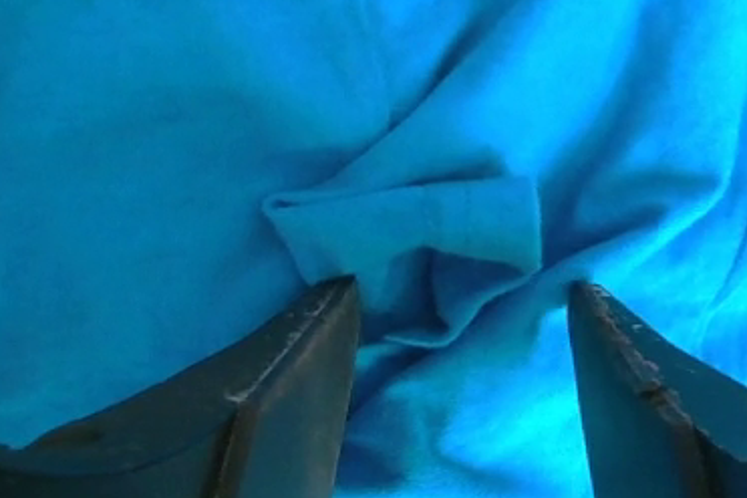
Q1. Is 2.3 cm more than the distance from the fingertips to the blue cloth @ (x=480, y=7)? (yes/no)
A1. No.

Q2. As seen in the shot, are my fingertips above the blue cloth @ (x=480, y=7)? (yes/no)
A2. No.

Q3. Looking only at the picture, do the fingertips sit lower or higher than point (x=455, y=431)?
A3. Higher.

